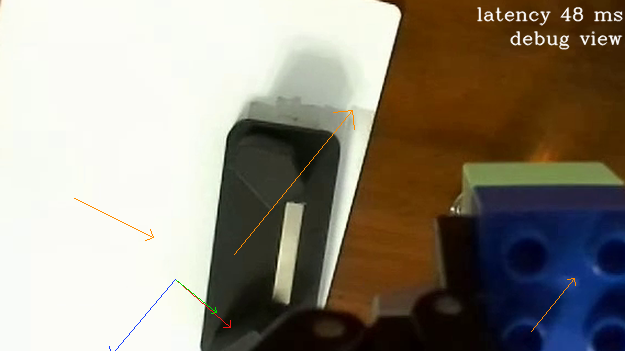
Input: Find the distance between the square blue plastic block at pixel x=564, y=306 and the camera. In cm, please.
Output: 14.1
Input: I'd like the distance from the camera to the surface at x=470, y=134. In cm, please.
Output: 45.0
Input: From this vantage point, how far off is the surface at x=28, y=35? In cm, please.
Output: 44.5
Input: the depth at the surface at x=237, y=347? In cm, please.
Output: 42.1
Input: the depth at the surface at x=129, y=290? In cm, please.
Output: 47.2
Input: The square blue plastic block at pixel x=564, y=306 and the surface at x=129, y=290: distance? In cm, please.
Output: 36.5
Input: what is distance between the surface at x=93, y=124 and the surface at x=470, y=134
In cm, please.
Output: 20.7
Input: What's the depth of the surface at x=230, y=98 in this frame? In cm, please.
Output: 44.7
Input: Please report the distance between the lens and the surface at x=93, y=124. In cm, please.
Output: 45.3
